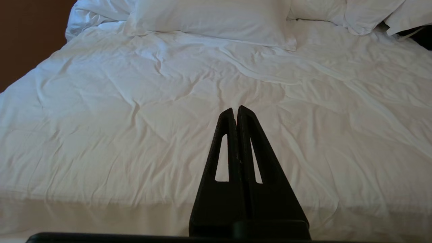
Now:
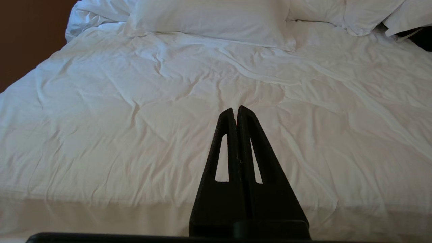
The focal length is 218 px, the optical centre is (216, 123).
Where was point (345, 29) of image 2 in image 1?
[346, 28]
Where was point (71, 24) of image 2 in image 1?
[70, 23]
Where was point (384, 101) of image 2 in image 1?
[385, 101]
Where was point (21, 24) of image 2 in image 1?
[21, 23]
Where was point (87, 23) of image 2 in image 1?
[87, 23]
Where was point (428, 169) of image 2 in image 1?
[430, 169]
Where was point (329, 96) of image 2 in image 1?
[330, 96]
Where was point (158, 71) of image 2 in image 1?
[158, 71]
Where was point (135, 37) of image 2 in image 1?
[135, 36]
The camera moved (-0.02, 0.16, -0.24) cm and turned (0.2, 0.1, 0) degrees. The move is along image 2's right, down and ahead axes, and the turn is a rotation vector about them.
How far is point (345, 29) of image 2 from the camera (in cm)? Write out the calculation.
Same point in image 1: (346, 28)
Lens distortion: small
With the camera's turn undone = (346, 28) rotated by (-0.2, -0.1, 0) degrees = (345, 29)
Shift in x = 345 − 345 = 0 px, too small to triangulate
Depth by eye ≈ 103.9 cm
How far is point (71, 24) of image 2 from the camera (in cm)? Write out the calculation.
Same point in image 1: (70, 23)
Lens distortion: small
With the camera's turn undone = (70, 23) rotated by (-0.2, -0.1, 0) degrees = (70, 24)
Shift in x = 70 − 71 = -1 px, too small to triangulate
Depth by eye ≈ 119.7 cm
